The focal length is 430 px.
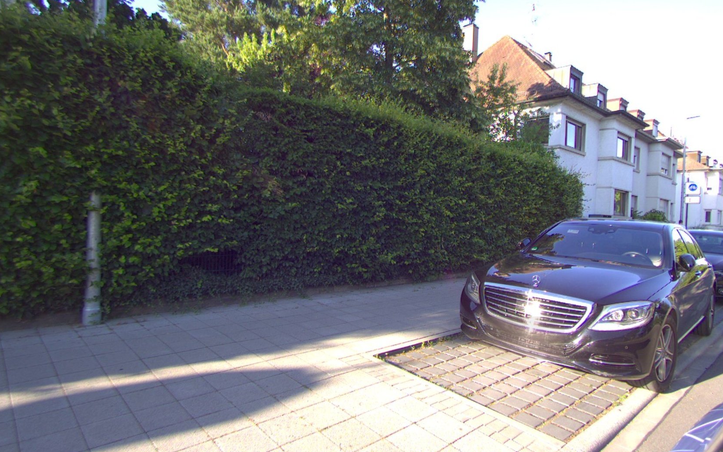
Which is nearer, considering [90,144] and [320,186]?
[90,144]

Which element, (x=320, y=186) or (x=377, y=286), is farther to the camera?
(x=377, y=286)

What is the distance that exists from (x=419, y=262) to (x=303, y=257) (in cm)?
275

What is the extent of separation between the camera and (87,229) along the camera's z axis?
4.62 metres

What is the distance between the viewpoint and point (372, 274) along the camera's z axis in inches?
290

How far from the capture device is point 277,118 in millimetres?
6036

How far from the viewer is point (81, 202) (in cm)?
452

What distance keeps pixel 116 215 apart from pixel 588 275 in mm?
4955

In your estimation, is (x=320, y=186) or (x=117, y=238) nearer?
(x=117, y=238)

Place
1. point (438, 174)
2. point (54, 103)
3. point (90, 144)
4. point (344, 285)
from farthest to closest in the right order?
point (438, 174) → point (344, 285) → point (90, 144) → point (54, 103)

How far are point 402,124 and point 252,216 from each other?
3.18m

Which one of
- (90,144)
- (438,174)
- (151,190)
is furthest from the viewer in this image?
(438,174)

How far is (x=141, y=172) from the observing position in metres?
4.87

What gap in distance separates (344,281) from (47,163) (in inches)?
174

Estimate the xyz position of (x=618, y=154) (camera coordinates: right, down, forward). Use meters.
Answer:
(13.51, -3.64, 22.91)

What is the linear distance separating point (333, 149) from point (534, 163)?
6.65 meters

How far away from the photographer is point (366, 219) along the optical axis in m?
7.16

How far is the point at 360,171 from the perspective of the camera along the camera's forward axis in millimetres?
6951

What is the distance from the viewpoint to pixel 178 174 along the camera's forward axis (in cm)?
512

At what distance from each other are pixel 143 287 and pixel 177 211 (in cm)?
95

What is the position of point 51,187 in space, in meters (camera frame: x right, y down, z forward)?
(-3.15, -0.37, 4.31)

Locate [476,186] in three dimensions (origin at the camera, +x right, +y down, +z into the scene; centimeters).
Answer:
(243, -80, 914)

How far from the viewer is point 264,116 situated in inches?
234
